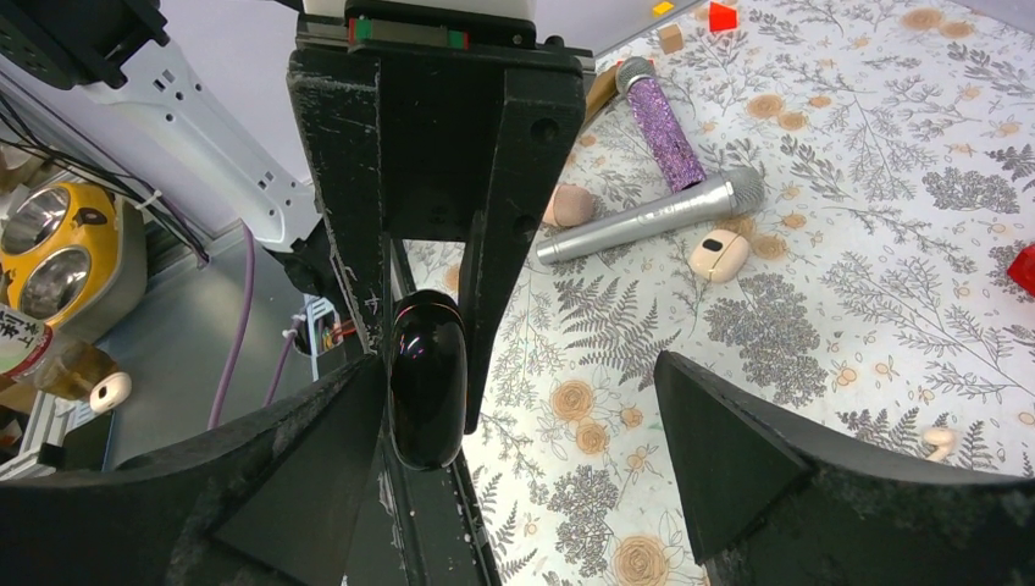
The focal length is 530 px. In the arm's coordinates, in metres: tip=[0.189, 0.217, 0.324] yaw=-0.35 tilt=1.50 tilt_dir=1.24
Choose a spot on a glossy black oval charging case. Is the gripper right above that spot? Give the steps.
Glossy black oval charging case: at (429, 344)
Going straight down, the gripper lands at: (663, 559)
Gap right in the image: about -0.022 m
Gap up in the image: about 0.003 m
Image right, in the arm's axes = (cos(yaw), sin(yaw)) = (cos(-0.35), sin(-0.35)) = (0.939, -0.343)
Image up, in the arm's axes = (-sin(yaw), cos(yaw)) = (0.343, 0.939)
Move = gap right * image right + gap up * image up = -0.022 * (0.939, -0.343) + 0.003 * (0.343, 0.939) = (-0.020, 0.010) m
Goal = tip + move = (0.189, 0.217) + (-0.020, 0.010) = (0.169, 0.227) m
Distance to move = sqrt((-0.020)^2 + 0.010^2) = 0.022 m
Lined up (within 0.02 m)? 0.022 >= 0.02, so no
